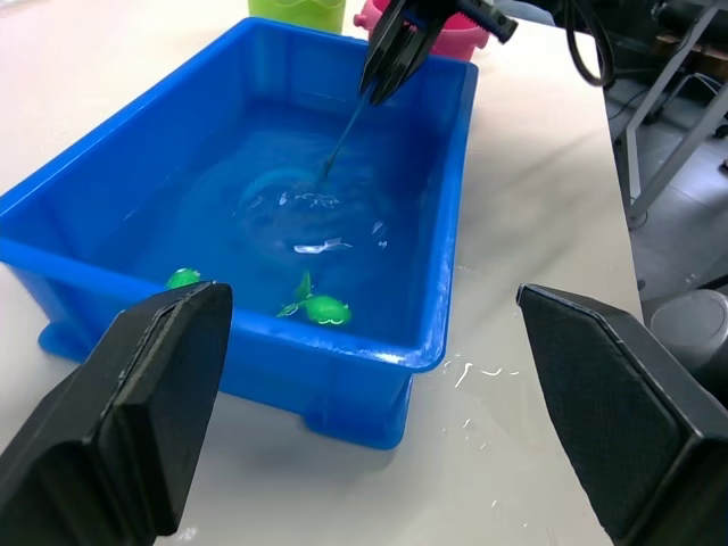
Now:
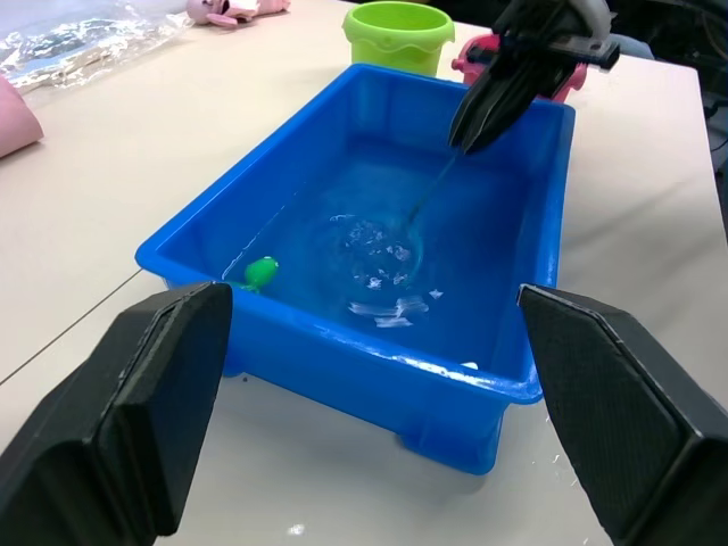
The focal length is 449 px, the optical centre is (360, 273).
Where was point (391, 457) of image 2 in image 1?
[295, 441]
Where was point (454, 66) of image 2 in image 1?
[356, 22]
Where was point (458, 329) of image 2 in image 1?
[364, 299]
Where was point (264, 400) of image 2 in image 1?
hidden
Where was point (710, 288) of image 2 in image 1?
[607, 245]
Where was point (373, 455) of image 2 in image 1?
[275, 441]
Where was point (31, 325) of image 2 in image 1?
out of view
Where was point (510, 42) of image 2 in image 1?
out of view
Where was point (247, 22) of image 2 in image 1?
out of view
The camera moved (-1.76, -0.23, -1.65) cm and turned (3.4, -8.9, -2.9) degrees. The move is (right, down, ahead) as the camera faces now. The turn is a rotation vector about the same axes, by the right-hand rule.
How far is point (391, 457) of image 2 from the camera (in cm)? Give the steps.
In image 1: (295, 441)
Lens distortion: small
Corrected for the turn = (295, 441) rotated by (-3.4, 8.9, 2.9) degrees = (355, 468)
Parallax in x = 355 - 391 = -36 px
Pixels from centre = 355 - 360 = -5 px
Depth = (focal length × move right - pixels from centre × move ahead) / parallax = (449 × (-1.76) - (-5) × (-1.65)) / (-36) = (-790.24 - 8.25) / (-36) = -798.49 / (-36) = 22.2 cm
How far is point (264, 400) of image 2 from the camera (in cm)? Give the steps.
In image 1: hidden, so can't triangulate
Estimated depth ≈ 23.5 cm
